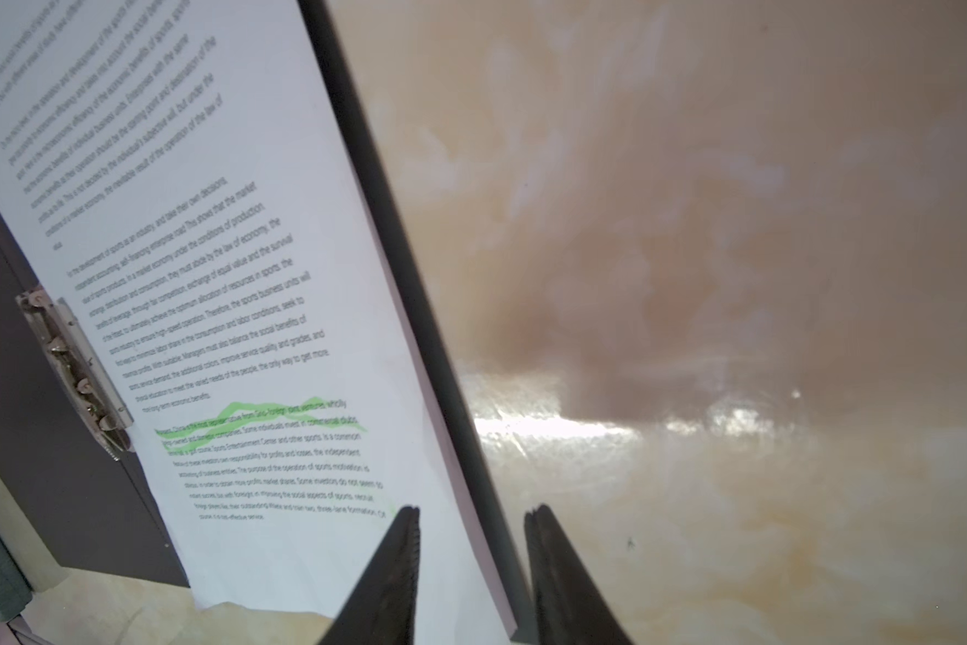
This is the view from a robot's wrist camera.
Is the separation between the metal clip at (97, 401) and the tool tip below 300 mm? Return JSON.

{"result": true}

